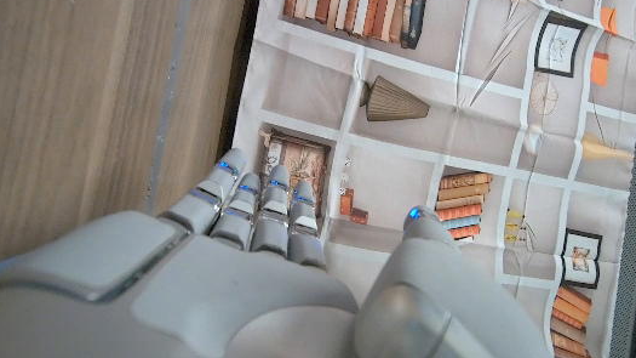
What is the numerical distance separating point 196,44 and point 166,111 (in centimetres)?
8.9

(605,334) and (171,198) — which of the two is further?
(605,334)

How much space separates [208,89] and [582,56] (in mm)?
741

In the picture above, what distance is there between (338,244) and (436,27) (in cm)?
42.1

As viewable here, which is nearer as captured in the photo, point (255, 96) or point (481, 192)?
point (255, 96)

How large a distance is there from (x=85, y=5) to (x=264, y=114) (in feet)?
1.071

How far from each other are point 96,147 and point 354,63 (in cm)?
41.5

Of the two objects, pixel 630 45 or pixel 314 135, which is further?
pixel 630 45

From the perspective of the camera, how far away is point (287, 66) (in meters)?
0.469

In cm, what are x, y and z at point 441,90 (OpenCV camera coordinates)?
(23.7, -15.6, 51.6)

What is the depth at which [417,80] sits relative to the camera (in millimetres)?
508

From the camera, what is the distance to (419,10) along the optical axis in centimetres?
50.9

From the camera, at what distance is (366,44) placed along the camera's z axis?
495 millimetres

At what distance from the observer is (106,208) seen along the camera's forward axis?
19.0cm

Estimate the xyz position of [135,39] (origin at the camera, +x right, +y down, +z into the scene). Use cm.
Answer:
(-12.6, -8.9, 19.0)

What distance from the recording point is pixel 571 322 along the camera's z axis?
0.554 m

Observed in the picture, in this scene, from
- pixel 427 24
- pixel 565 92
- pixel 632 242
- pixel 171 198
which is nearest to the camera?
pixel 171 198

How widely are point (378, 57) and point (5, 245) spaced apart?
1.666 feet

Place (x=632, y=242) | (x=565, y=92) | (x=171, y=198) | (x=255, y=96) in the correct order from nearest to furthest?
(x=171, y=198) → (x=255, y=96) → (x=565, y=92) → (x=632, y=242)

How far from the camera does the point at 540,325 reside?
0.535 metres

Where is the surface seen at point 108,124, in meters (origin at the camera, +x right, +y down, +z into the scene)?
(-0.136, -0.033, 0.177)

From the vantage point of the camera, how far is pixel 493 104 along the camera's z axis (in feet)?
1.746

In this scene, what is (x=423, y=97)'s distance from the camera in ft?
1.672
